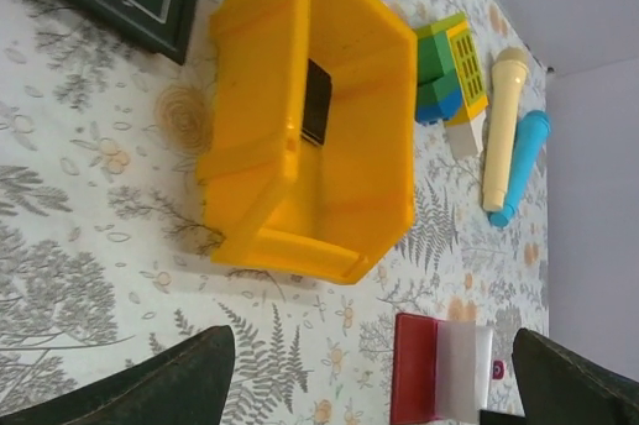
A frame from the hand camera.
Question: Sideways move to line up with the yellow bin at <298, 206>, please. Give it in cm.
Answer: The side offset from the fingertips to the yellow bin at <298, 206> works out to 5.6 cm left.

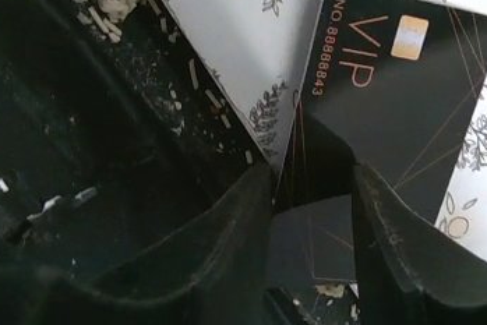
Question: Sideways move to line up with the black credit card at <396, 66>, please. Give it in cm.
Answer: The side offset from the fingertips to the black credit card at <396, 66> works out to 2.3 cm right.

